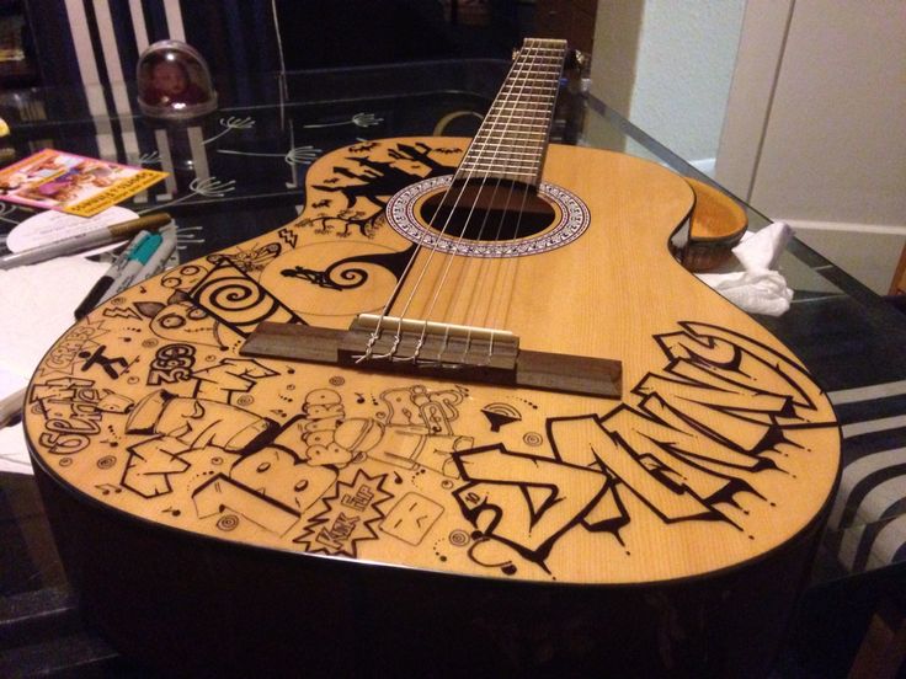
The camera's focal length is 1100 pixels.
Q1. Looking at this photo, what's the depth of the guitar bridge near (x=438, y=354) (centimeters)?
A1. 55.4 cm.

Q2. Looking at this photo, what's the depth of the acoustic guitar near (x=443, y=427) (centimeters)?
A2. 52.3 cm.

